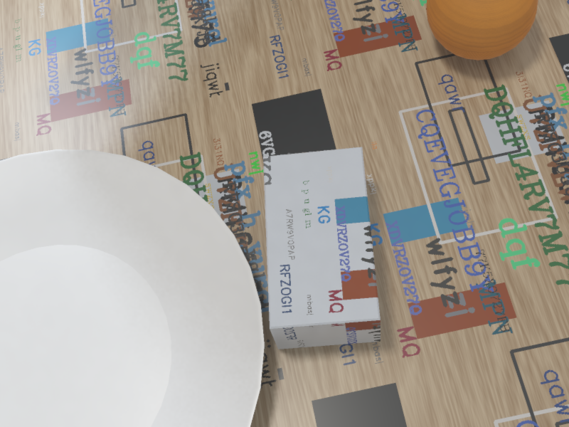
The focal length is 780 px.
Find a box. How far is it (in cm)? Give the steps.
Location: (319, 250)
Edge pixels: (311, 151), (326, 345)
Size in pixels = sqrt((326 - 311)^2 + (345 - 151)^2) = 195 px
Actual size: about 10.8 cm
Depth = focal length * actual size / size in pixels = 780 * 10.8 / 195 = 43.2 cm
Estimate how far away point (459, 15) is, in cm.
45.6
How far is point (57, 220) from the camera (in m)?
0.473
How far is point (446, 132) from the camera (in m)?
0.479
